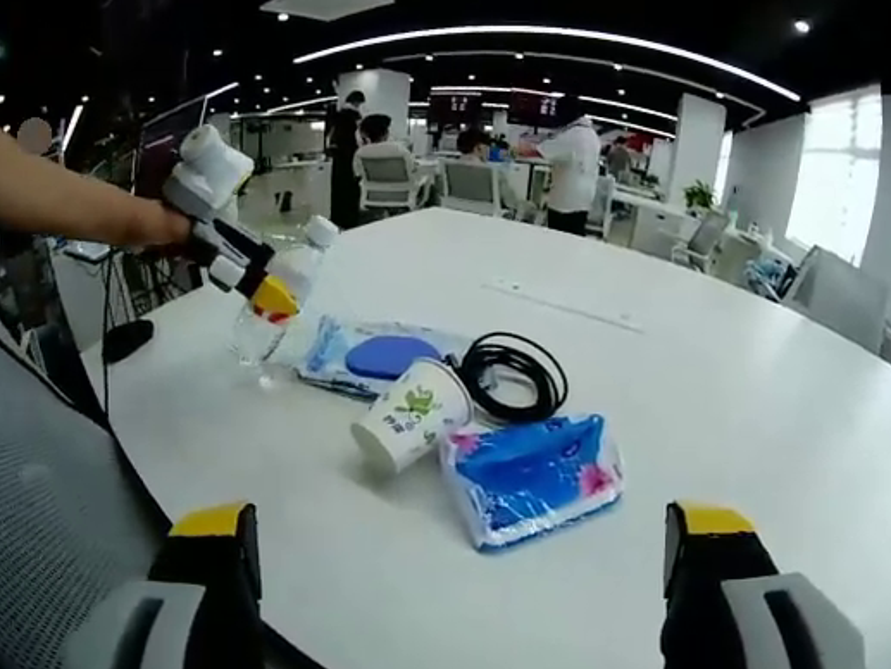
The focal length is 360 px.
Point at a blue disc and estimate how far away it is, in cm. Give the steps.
Position in the image: (385, 357)
Opposite edges: (347, 356), (438, 356)
Span in pixels = 438 - 347 = 91 px
Real span ~ 10.4 cm
Depth = focal length * real span / span in pixels = 360 * 10.4 / 91 = 41.1 cm
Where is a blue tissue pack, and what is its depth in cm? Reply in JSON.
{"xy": [523, 480], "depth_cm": 26.0}
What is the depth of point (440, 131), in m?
3.40
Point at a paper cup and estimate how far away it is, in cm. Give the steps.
Position in the image: (426, 406)
Opposite edges: (386, 393), (437, 444)
Span in pixels = sqrt((437 - 386)**2 + (444 - 393)**2) = 72 px
Real span ~ 5.5 cm
Depth = focal length * real span / span in pixels = 360 * 5.5 / 72 = 27.5 cm
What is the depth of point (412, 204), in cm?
292.4
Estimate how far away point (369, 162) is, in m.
2.71
